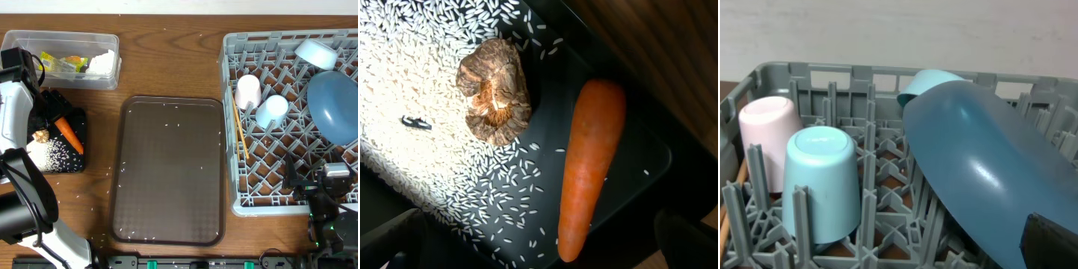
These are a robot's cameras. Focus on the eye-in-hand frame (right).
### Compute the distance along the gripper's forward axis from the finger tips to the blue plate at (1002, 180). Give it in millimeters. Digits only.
82

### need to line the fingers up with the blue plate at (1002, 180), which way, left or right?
right

